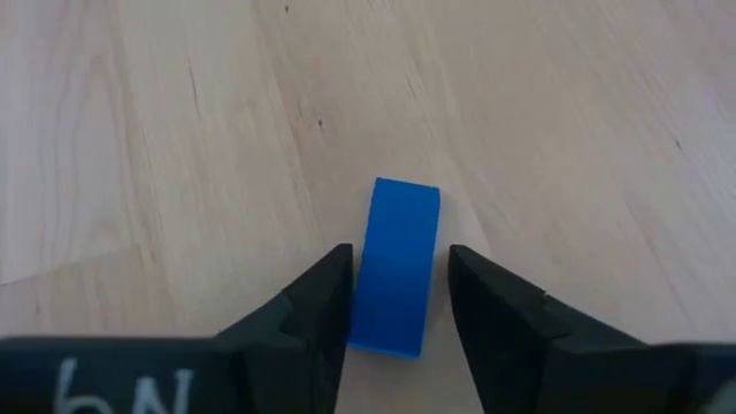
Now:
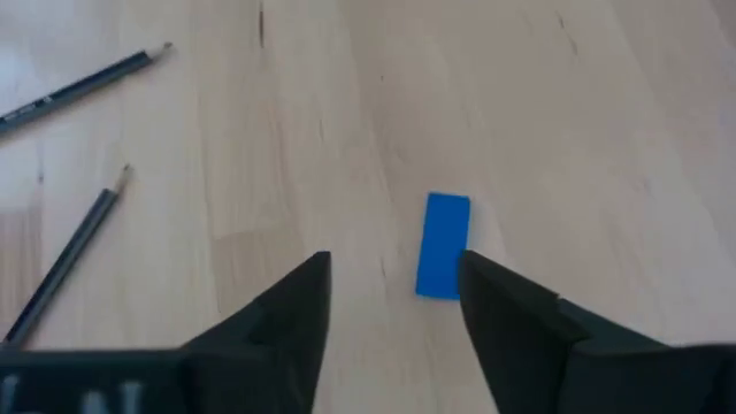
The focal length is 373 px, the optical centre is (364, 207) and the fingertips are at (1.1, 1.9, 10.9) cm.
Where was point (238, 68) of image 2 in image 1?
out of view
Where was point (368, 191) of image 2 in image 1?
[273, 180]
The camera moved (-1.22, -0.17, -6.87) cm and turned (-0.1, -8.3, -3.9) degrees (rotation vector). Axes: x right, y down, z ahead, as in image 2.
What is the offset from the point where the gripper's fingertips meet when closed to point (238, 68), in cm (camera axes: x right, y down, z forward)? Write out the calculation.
Match in image 1: out of view, so can't triangulate
Depth by eye ≈ 21.4 cm
Right of the camera = (x - centre x) · depth / focal length = (238 - 364) · 21.4 / 373 = -7.2 cm
Down from the camera = (y - centre y) · depth / focal length = (68 - 207) · 21.4 / 373 = -8.0 cm
From the fingertips = (right, down, depth) - fingertips = (-7.2, -8.0, 21.4) - (1.1, 1.9, 10.9) = (-8.3, -9.9, 10.5) cm
Between the fingers? no
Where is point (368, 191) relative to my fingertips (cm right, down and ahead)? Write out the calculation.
Match in image 1: (273, 180)
Lens distortion: small
With the camera's turn undone = (273, 180) rotated by (0.1, 8.3, 3.9) degrees = (331, 176)
Disparity in x = 331 - 368 = -37 px
Pixels from centre = 331 - 364 = -33 px
Depth = (focal length · move right - pixels from centre · move ahead) / disparity = (373 · (-1.22) - (-33) · (-6.87)) / (-37) = (-455.06 - 226.71) / (-37) = -681.77 / (-37) = 18.4 cm
Right of the camera = (x - centre x) · depth / focal length = (368 - 364) · 18.4 / 373 = 0.2 cm
Down from the camera = (y - centre y) · depth / focal length = (191 - 207) · 18.4 / 373 = -0.8 cm
From the fingertips = (right, down, depth) - fingertips = (0.2, -0.8, 18.4) - (1.1, 1.9, 10.9) = (-0.9, -2.7, 7.5) cm
Between the fingers? no
